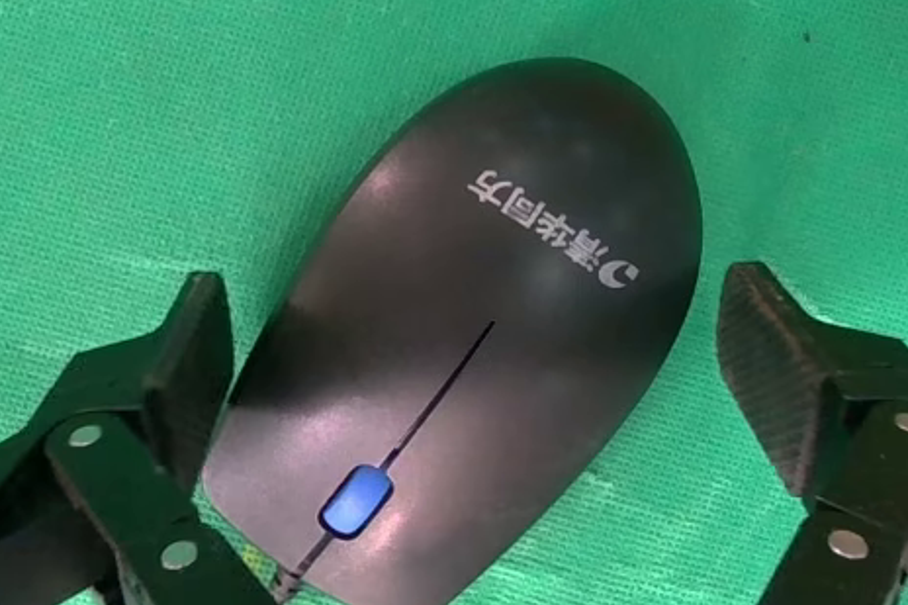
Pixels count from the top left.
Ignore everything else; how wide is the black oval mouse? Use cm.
6.0 cm
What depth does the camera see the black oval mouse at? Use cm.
13.8 cm
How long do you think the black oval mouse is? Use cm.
10.1 cm
